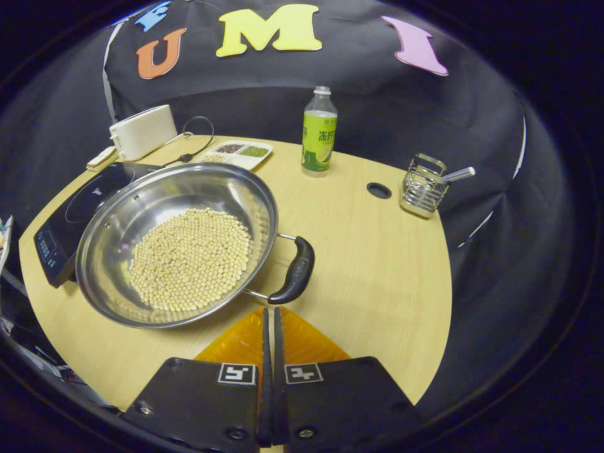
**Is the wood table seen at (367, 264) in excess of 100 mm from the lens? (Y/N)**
Y

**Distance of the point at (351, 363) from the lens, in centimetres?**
6.9 cm

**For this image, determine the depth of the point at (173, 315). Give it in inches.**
6.2 in

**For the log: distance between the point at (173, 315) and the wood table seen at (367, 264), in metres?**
0.255 m

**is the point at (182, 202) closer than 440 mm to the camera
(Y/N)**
Y

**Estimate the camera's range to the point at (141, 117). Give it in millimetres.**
375 mm

